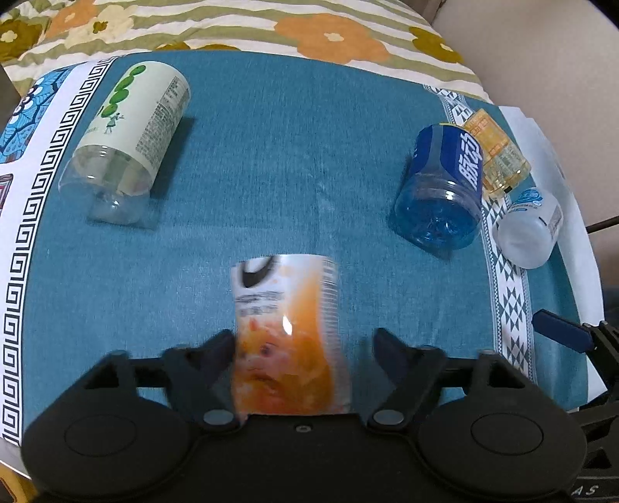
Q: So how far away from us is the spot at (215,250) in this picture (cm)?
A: 18.5 cm
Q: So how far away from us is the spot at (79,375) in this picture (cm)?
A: 14.2 cm
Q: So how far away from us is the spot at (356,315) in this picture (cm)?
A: 19.4 cm
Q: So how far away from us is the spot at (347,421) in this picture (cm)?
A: 6.1 cm
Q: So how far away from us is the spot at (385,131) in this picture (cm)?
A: 24.6 cm
